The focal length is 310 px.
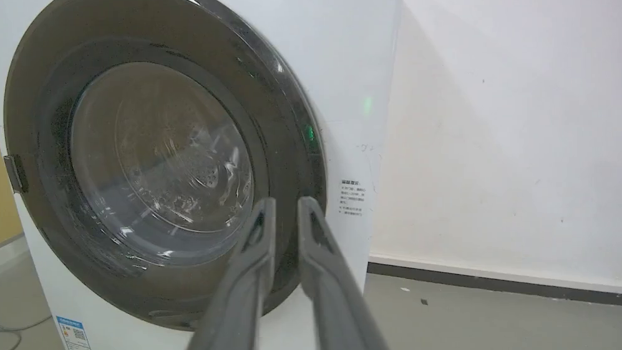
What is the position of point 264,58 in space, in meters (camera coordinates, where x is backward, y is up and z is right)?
(-0.314, 0.118, -0.047)

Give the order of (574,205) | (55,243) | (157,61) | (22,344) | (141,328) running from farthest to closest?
(574,205) → (22,344) → (141,328) → (55,243) → (157,61)

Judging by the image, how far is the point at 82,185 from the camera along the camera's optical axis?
46.3cm

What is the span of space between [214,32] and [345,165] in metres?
0.205

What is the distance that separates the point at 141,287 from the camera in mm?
462

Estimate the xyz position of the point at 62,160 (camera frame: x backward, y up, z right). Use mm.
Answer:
(-440, 23, -387)

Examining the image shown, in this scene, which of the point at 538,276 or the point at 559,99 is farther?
the point at 538,276

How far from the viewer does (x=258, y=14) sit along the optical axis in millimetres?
344

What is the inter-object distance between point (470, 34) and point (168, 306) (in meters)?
0.876

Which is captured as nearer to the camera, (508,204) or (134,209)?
(134,209)

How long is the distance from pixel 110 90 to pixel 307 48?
0.962 feet

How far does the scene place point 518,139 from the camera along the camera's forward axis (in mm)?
834

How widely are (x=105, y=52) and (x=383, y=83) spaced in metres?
0.336

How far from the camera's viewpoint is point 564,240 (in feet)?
2.947

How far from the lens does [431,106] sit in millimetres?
840

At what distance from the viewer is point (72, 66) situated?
0.372 m

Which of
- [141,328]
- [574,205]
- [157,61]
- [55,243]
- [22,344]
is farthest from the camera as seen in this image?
[574,205]

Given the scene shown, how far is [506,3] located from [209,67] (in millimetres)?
749

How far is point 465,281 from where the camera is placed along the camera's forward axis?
0.961 metres

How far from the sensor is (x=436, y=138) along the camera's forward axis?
0.860 metres

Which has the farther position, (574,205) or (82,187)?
(574,205)

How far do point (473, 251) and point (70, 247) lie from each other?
994mm

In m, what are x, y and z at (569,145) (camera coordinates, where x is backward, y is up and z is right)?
(-0.822, 0.075, 0.654)
